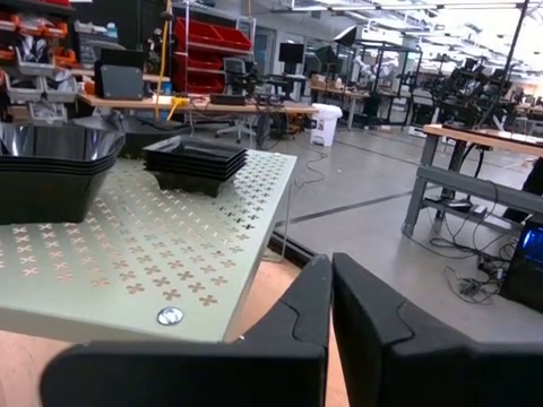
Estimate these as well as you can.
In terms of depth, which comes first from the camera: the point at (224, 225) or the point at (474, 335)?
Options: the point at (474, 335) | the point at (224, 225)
the point at (224, 225)
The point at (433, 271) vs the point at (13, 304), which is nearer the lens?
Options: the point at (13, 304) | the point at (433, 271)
the point at (13, 304)
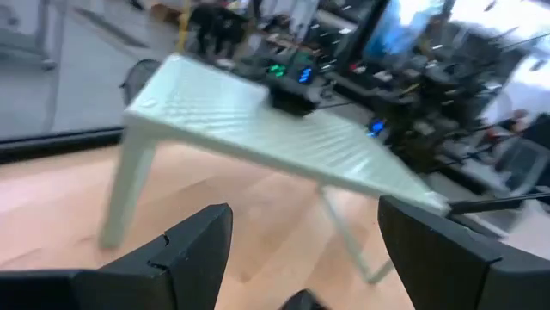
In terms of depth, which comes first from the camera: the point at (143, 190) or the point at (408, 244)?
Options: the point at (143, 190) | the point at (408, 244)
the point at (408, 244)
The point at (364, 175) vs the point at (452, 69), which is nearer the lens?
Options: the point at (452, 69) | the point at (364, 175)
the point at (364, 175)
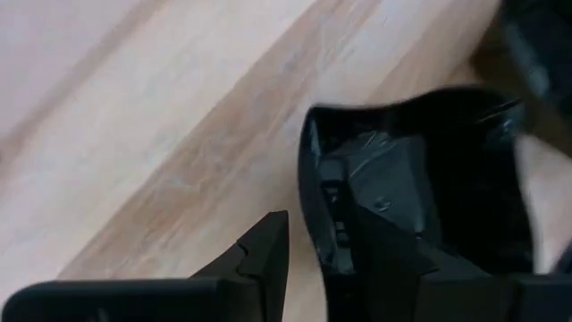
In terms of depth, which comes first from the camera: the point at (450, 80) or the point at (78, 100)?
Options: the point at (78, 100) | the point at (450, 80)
the point at (78, 100)
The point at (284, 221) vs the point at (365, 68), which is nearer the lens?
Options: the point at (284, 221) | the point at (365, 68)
the point at (284, 221)
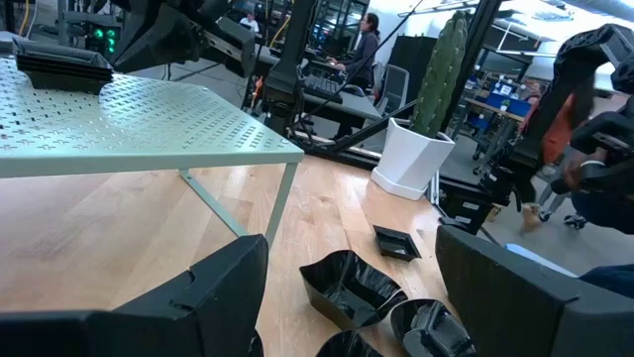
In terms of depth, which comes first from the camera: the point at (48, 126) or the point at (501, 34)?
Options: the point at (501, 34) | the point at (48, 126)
the point at (48, 126)
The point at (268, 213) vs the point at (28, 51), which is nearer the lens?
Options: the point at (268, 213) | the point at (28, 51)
the point at (28, 51)
